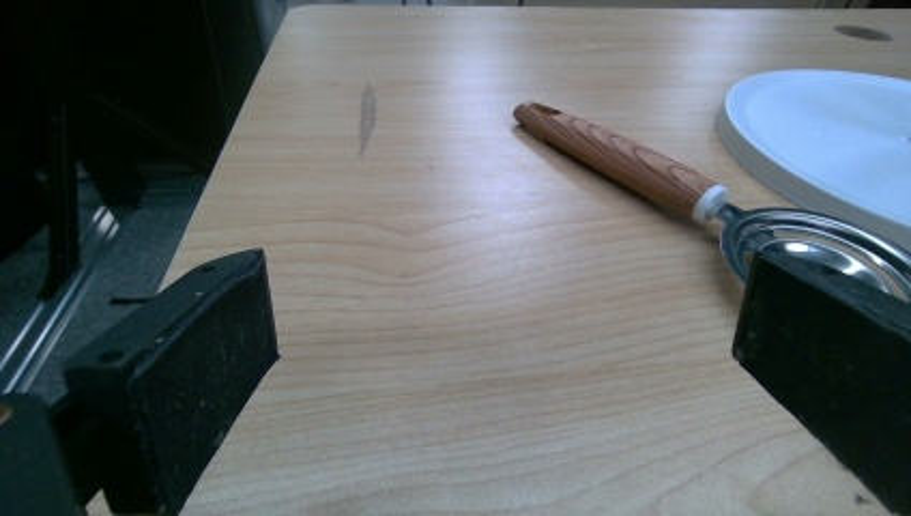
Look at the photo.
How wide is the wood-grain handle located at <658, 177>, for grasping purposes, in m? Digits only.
0.019
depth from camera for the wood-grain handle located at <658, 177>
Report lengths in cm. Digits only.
20.5
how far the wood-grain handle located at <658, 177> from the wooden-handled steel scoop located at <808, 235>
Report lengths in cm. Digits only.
6.2
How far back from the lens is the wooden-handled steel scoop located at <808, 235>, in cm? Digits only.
18.6
